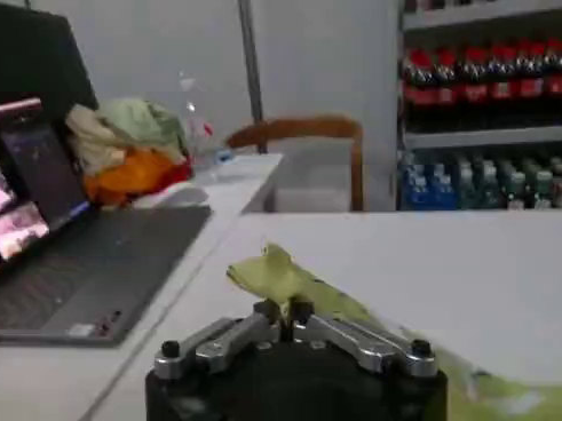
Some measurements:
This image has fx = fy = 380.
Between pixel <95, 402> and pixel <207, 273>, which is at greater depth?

Pixel <207, 273>

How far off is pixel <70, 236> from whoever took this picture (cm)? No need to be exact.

63 cm

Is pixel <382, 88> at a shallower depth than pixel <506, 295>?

No

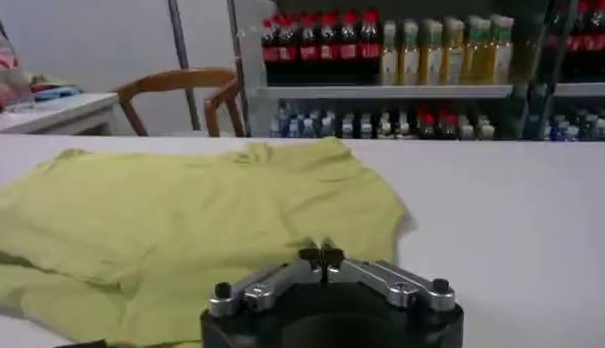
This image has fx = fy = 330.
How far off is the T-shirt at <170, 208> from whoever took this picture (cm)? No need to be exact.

37 cm

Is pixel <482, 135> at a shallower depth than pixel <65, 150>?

No

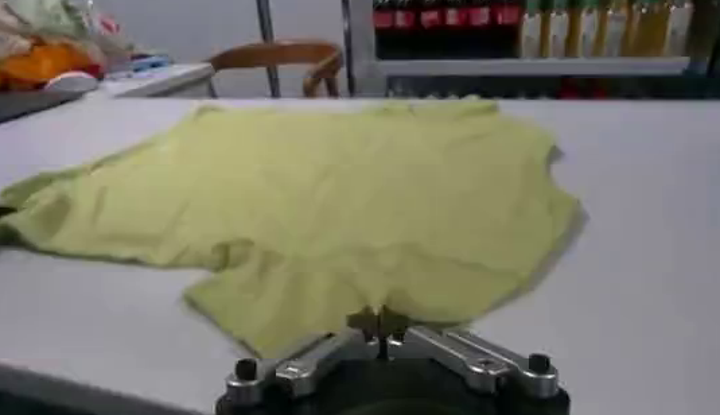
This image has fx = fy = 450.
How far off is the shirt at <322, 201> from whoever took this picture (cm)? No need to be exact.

40 cm

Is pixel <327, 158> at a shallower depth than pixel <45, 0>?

Yes

